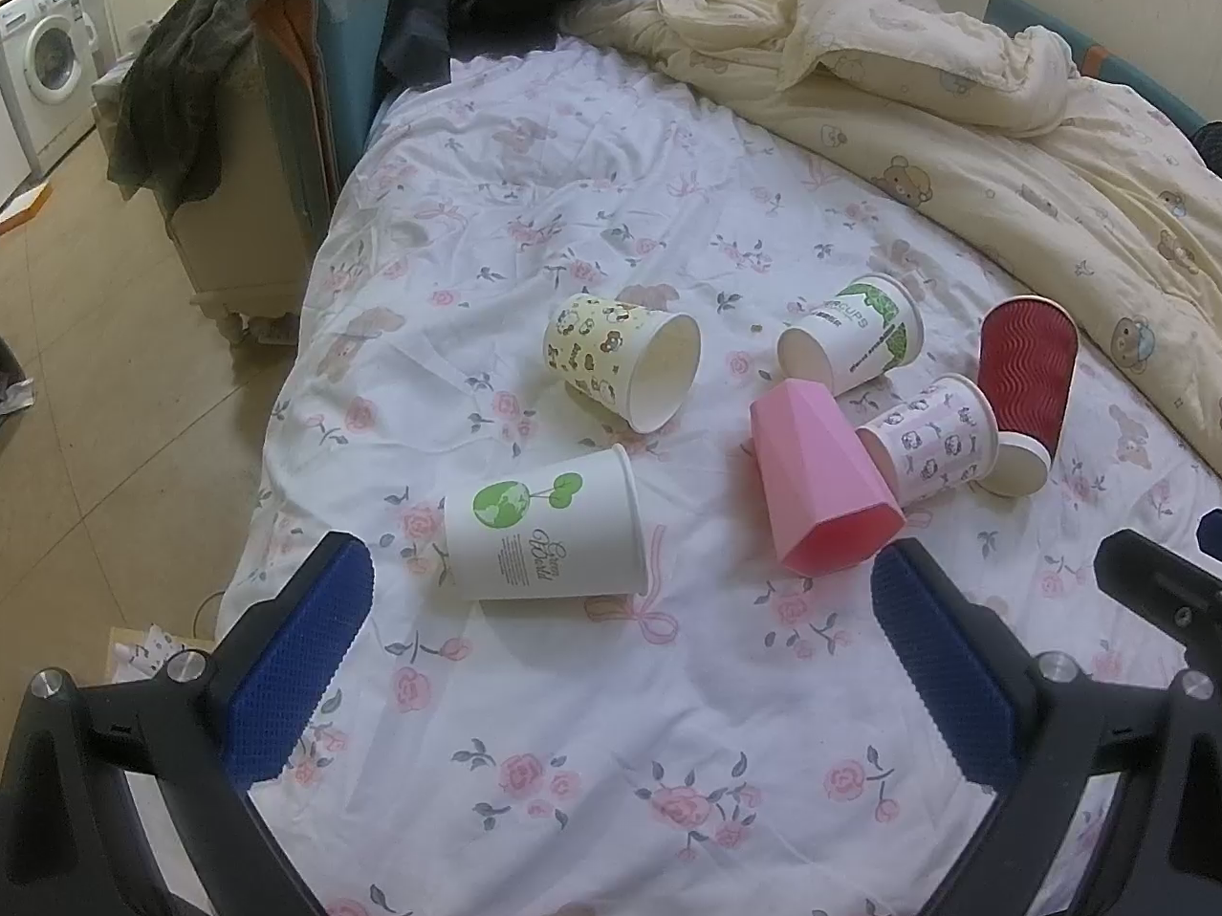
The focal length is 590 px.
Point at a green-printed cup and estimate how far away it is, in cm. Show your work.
Pixel: (560, 528)
Edge pixels: (445, 532), (639, 519)
Apparent size = sqrt((639 - 445)**2 + (532 - 519)**2) = 194 px
Actual size ~ 8.1 cm
Depth = focal length * actual size / apparent size = 590 * 8.1 / 194 = 24.6 cm
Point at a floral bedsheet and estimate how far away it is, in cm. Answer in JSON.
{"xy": [714, 770], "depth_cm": 21.5}
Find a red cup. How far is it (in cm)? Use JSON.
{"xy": [1028, 351], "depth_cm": 34.4}
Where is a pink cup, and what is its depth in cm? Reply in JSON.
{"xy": [832, 507], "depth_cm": 25.6}
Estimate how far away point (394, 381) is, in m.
0.311
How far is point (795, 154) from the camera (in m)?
0.607
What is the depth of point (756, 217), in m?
0.516
